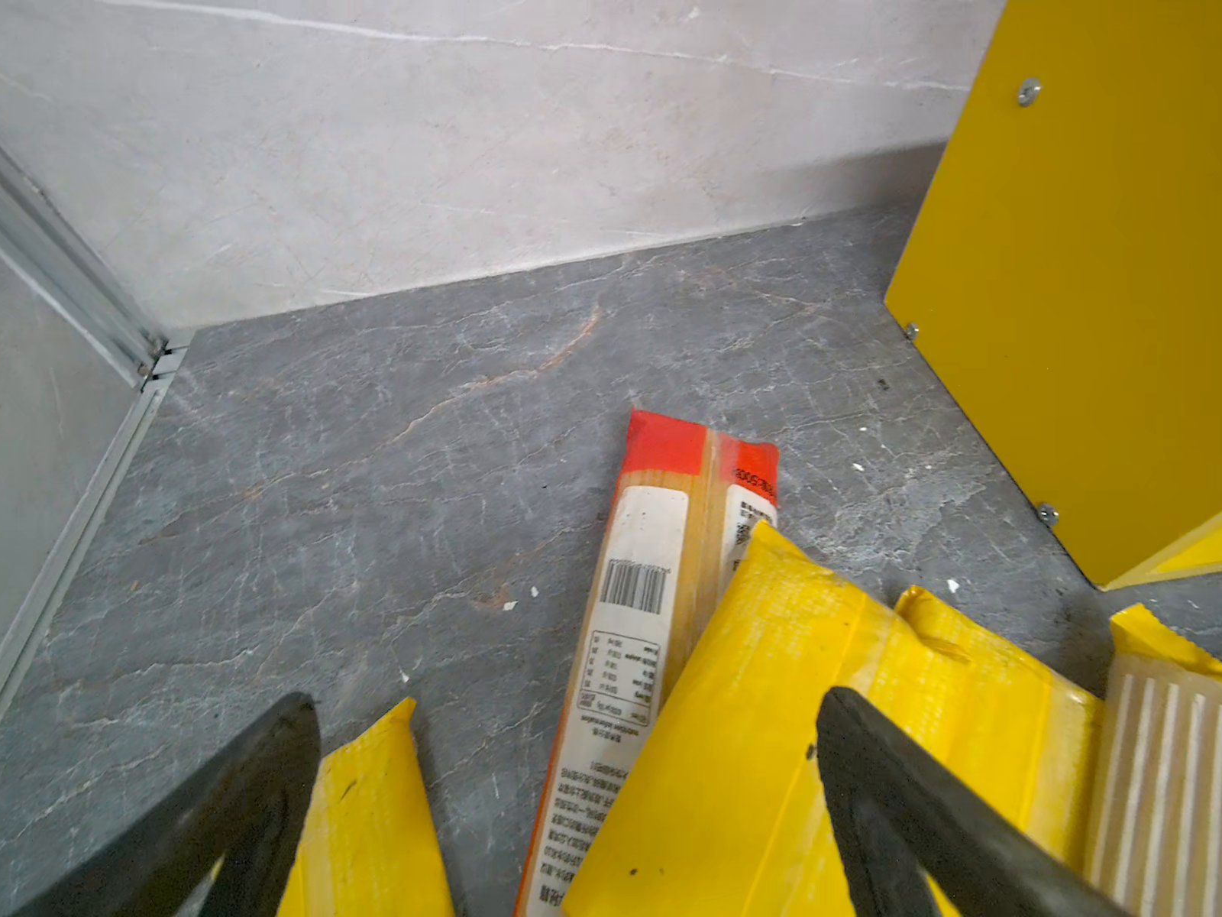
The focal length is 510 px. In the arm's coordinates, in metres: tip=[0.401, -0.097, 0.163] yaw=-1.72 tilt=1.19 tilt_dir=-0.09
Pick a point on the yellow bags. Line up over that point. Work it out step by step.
Yellow bags: pixel (751, 715)
Spot straight below the gripper: (609, 815)
Error right in the picture ~ 0.051 m
Error up in the picture ~ 0.025 m
Picture right, in the arm's axes = (cos(yaw), sin(yaw)) = (cos(-1.72), sin(-1.72)) = (-0.149, -0.989)
Picture up, in the arm's axes = (-sin(yaw), cos(yaw)) = (0.989, -0.149)
Move = error right * picture right + error up * picture up = 0.051 * (-0.149, -0.989) + 0.025 * (0.989, -0.149) = (0.017, -0.054) m
New position = tip + move = (0.401, -0.097) + (0.017, -0.054) = (0.418, -0.151) m
Distance to move = sqrt(0.017**2 + (-0.054)**2) = 0.057 m
Already lined up (within 0.02 m)? 0.057 >= 0.02, so no
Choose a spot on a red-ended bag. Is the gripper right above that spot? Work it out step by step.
Red-ended bag: pixel (638, 588)
Spot straight below the gripper: (609, 815)
Error right in the picture ~ 0.017 m
Error up in the picture ~ 0.079 m
Picture right, in the arm's axes = (cos(yaw), sin(yaw)) = (cos(-1.72), sin(-1.72)) = (-0.149, -0.989)
Picture up, in the arm's axes = (-sin(yaw), cos(yaw)) = (0.989, -0.149)
Move = error right * picture right + error up * picture up = 0.017 * (-0.149, -0.989) + 0.079 * (0.989, -0.149) = (0.076, -0.029) m
New position = tip + move = (0.401, -0.097) + (0.076, -0.029) = (0.477, -0.126) m
Distance to move = sqrt(0.076**2 + (-0.029)**2) = 0.081 m
Lined up (within 0.02 m)? 0.081 >= 0.02, so no
